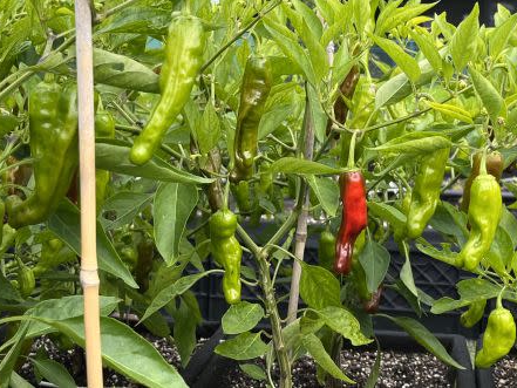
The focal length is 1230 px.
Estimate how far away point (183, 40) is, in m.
0.752
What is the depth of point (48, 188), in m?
0.772
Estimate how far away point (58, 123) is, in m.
0.761
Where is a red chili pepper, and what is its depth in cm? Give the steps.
Pixel: (349, 218)
Opposite edges: (342, 273), (356, 170)
Size in pixels = √((356 - 342)² + (273 - 170)²) = 104 px
Real size ≈ 7.8 cm
Depth = focal length · real size / size in pixels = 1230 · 7.8 / 104 = 92.2 cm
